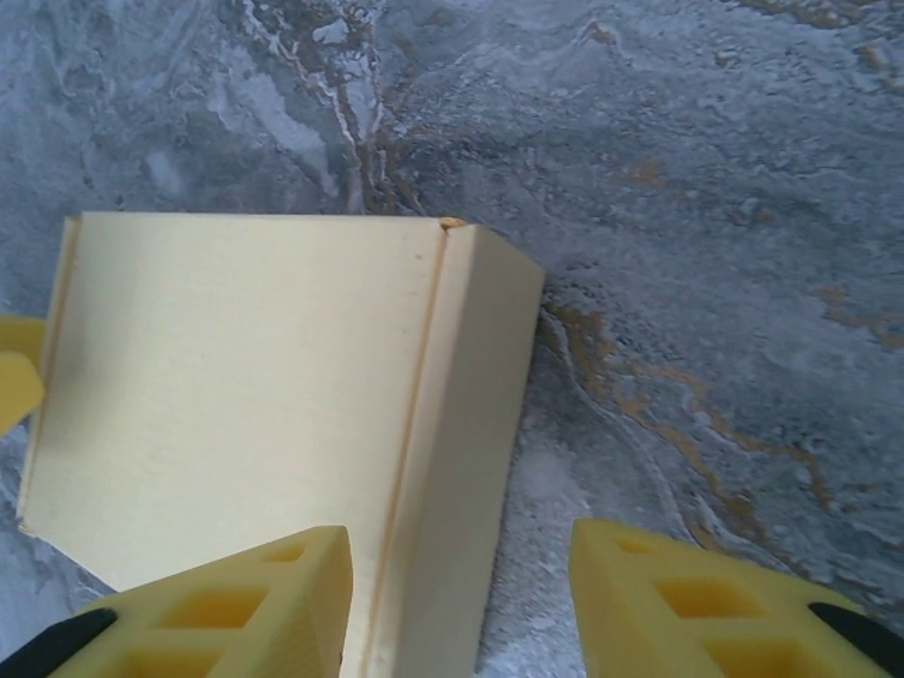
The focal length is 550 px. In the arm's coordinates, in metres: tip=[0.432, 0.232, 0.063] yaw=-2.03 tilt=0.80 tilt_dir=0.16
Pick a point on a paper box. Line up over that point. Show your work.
Paper box: at (240, 382)
Where the gripper would land: (555, 516)
Error right in the image ≈ -0.057 m
Error up in the image ≈ 0.032 m
Image right, in the arm's axes = (cos(yaw), sin(yaw)) = (cos(-2.03), sin(-2.03)) = (-0.443, -0.896)
Image up, in the arm's axes = (-sin(yaw), cos(yaw)) = (0.896, -0.443)
Move = error right × image right + error up × image up = -0.057 × (-0.443, -0.896) + 0.032 × (0.896, -0.443) = (0.054, 0.037) m
Goal = tip + move = (0.432, 0.232) + (0.054, 0.037) = (0.486, 0.269) m
Distance to move = √(0.054² + 0.037²) = 0.065 m
Already lined up (within 0.02 m)? 0.065 ≥ 0.02, so no
